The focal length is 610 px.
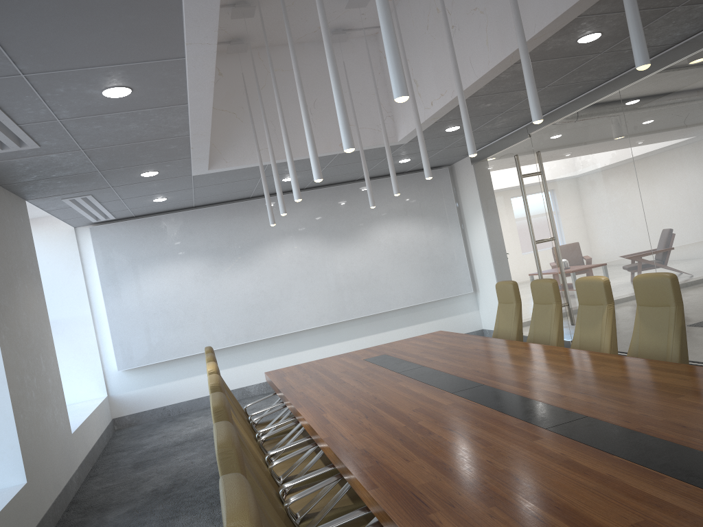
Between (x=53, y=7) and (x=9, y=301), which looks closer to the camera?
(x=53, y=7)

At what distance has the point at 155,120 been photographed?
5.27 meters

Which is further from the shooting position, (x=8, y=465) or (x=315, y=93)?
(x=315, y=93)

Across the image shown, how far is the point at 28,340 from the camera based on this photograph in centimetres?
637

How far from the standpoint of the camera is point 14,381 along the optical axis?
5675 mm

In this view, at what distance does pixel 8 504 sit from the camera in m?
4.92

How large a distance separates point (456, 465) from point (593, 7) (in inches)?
144

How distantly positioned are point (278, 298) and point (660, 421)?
8.42 meters

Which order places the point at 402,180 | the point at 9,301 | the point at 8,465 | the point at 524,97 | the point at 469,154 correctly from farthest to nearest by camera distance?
the point at 402,180
the point at 524,97
the point at 9,301
the point at 8,465
the point at 469,154

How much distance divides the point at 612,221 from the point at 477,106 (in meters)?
2.31

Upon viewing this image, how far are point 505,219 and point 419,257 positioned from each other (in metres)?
1.94

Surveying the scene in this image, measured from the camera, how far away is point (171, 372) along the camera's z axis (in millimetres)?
10572

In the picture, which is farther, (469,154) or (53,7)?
(469,154)

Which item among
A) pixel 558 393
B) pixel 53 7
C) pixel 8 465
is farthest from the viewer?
pixel 8 465

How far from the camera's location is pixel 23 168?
595 centimetres

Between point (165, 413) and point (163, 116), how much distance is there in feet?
22.1

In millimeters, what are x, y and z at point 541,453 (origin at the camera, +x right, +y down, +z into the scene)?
(886, 889, 2842)

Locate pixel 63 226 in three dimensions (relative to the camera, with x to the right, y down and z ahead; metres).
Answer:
(-4.84, -0.63, 10.24)

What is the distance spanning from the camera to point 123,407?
10.4 meters

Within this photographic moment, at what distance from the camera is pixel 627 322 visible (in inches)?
310

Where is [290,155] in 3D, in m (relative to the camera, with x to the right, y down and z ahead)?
(-0.57, -1.01, 5.67)

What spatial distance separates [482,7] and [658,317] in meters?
3.18

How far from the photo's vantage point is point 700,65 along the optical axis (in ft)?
19.9
